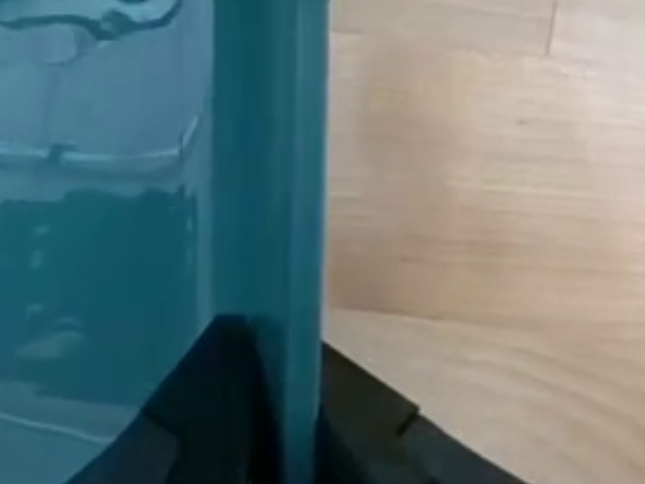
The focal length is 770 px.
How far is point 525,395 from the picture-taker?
150 millimetres

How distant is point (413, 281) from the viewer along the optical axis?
0.14m

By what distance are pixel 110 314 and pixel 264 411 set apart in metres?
0.05

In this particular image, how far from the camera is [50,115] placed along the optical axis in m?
0.12

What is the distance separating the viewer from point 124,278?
0.13 m

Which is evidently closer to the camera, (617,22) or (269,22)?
(269,22)

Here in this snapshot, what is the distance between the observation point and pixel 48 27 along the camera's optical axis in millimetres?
122

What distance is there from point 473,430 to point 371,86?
65 mm

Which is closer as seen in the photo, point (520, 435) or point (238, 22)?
point (238, 22)

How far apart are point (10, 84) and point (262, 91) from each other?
43mm

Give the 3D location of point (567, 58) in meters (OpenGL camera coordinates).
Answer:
(0.041, 0.032, -0.142)

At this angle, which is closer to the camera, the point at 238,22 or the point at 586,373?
the point at 238,22

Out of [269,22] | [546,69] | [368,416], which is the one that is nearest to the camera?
[368,416]

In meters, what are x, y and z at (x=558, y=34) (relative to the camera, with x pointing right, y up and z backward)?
(0.040, 0.036, -0.141)

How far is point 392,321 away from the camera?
0.472 ft

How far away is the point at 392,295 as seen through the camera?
0.469 ft

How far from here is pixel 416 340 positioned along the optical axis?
14.5 cm

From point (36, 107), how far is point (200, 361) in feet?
0.20

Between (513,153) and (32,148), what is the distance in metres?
0.08

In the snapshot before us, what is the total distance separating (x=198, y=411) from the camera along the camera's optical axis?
7.4 centimetres

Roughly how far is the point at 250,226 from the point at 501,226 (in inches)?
1.82

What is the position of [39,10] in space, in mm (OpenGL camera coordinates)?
(-48, 39, -122)

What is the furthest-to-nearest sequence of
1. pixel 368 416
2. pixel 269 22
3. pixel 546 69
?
1. pixel 546 69
2. pixel 269 22
3. pixel 368 416
